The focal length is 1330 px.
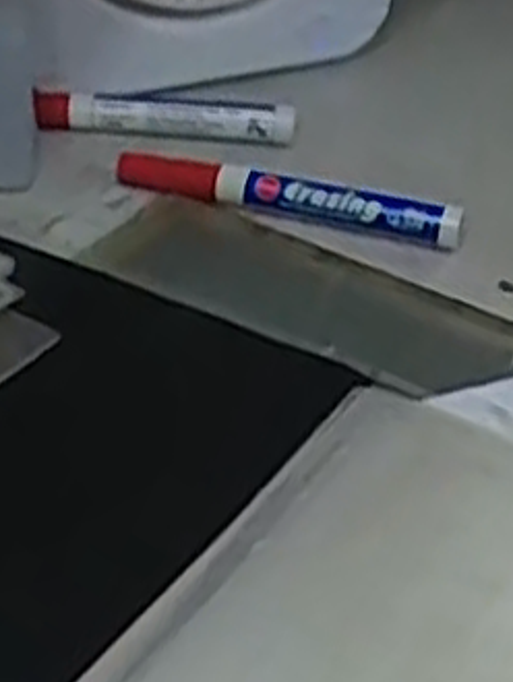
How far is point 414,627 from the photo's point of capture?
0.327 metres

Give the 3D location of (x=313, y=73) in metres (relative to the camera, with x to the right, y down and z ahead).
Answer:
(0.027, -0.127, 0.635)

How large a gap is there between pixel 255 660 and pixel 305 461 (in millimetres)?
74

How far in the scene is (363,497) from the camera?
1.210 ft

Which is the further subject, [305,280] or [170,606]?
[305,280]

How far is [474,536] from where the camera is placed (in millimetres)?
357

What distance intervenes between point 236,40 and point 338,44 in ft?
0.166

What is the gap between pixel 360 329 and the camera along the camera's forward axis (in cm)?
48.6

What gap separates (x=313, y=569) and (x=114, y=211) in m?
0.233

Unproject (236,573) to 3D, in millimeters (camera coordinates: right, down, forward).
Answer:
(-5, 61, 346)

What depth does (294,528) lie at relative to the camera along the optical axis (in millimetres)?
356

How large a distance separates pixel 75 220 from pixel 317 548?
22.6 centimetres

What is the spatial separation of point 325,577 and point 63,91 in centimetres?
31.2

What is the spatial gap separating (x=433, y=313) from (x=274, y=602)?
19.3cm

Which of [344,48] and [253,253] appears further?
[344,48]

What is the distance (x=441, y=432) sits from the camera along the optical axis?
0.394 m

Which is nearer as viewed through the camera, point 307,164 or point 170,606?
point 170,606

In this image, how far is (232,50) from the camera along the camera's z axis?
62.7 centimetres

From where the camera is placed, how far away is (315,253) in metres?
0.528

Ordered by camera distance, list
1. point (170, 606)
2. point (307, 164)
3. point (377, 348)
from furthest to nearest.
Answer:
1. point (307, 164)
2. point (377, 348)
3. point (170, 606)

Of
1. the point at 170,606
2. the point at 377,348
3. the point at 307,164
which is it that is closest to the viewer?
the point at 170,606

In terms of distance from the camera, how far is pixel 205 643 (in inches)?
12.71

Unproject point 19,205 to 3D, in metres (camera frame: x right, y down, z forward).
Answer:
(-0.096, -0.055, 0.537)
